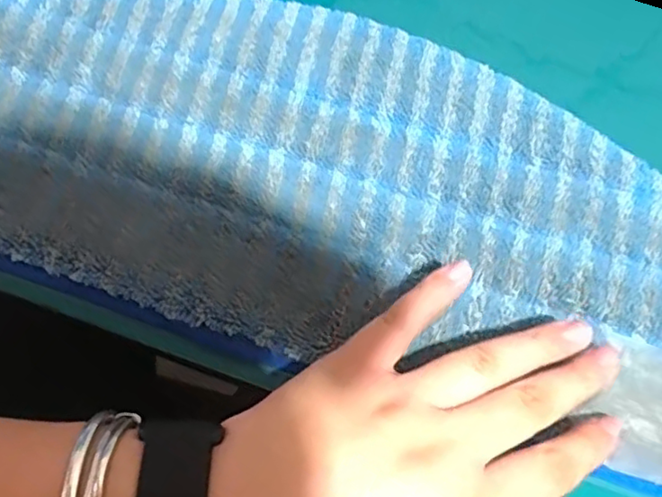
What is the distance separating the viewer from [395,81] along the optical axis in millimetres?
294

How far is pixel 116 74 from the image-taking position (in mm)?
279

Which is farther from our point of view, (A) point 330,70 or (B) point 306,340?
(A) point 330,70

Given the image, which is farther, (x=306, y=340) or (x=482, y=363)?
(x=306, y=340)

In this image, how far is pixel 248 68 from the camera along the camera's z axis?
0.287 meters

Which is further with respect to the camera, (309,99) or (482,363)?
(309,99)

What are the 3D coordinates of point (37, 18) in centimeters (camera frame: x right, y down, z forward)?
(-13.4, -10.5, 28.1)

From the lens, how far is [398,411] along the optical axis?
0.213 meters

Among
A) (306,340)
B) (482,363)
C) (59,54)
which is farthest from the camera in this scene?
(59,54)

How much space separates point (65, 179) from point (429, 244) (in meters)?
0.156

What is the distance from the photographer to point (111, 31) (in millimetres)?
286

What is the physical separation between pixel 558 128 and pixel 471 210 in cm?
5.9

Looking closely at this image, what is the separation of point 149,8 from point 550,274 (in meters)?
0.214

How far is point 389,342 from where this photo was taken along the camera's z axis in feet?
0.751

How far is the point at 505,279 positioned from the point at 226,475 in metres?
0.143

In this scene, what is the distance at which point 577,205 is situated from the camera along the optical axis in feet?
0.935

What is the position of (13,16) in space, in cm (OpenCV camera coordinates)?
(-14.5, -10.6, 28.1)

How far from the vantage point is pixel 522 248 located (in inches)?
10.87

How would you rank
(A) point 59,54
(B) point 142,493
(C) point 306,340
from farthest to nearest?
(A) point 59,54 → (C) point 306,340 → (B) point 142,493

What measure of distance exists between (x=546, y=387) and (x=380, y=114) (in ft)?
0.440

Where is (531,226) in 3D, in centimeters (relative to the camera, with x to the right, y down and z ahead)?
(8.4, -0.9, 28.0)

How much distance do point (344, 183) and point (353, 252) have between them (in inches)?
1.23

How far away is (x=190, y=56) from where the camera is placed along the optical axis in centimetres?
28.6
